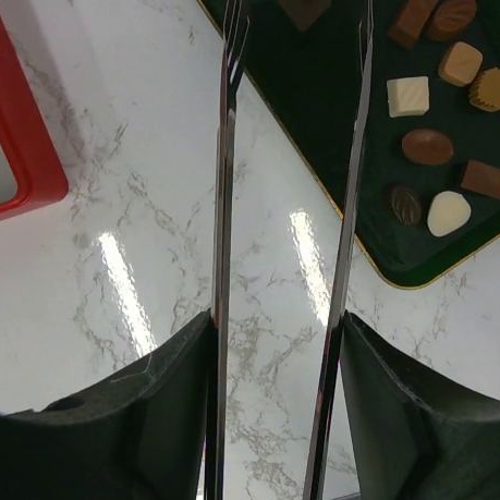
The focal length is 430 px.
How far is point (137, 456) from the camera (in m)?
0.07
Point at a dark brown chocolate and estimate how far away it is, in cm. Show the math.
Location: (425, 146)
Edges: (402, 147), (452, 147)
Size in the image = 452 - 402 = 50 px
Actual size ≈ 3.6 cm
Depth = focal length × actual size / size in the image = 430 × 3.6 / 50 = 31.0 cm
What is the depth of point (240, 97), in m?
0.32
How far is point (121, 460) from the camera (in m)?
0.06
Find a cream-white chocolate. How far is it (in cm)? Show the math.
Location: (407, 93)
Edges: (388, 98), (428, 95)
Size in the image = √((428 - 388)² + (98 - 95)²) = 40 px
Actual size ≈ 2.8 cm
Depth = focal length × actual size / size in the image = 430 × 2.8 / 40 = 30.1 cm
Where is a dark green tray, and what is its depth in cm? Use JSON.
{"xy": [306, 75], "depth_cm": 31.2}
